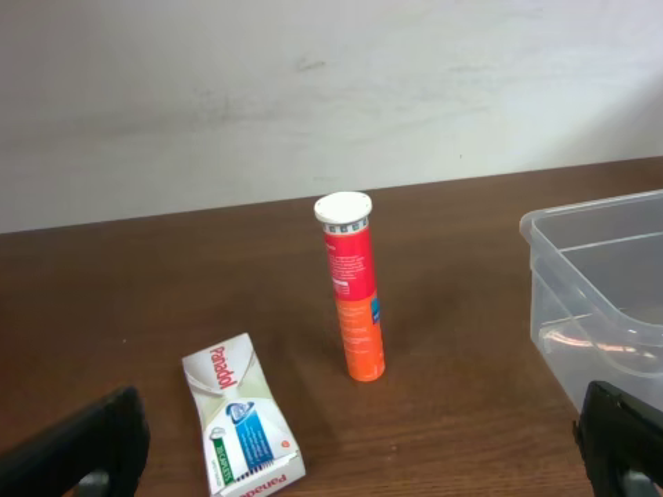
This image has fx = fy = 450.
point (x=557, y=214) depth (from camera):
0.289 m.
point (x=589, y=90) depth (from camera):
0.556 m.
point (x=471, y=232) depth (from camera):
0.487 m.
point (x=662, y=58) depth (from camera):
0.532 m.
